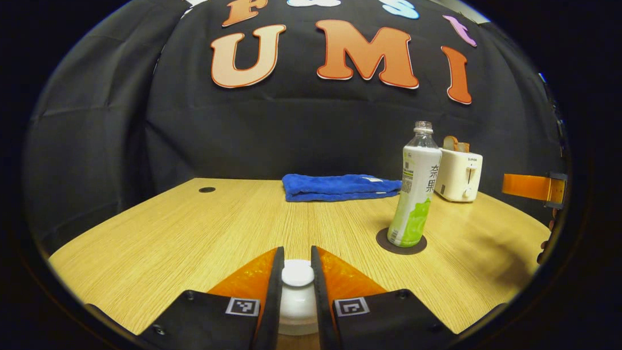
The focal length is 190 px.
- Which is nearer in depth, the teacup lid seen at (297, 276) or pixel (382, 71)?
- the teacup lid seen at (297, 276)
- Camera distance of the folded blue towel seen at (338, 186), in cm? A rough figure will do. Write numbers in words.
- fifty-four centimetres
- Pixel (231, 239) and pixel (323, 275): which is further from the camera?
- pixel (231, 239)
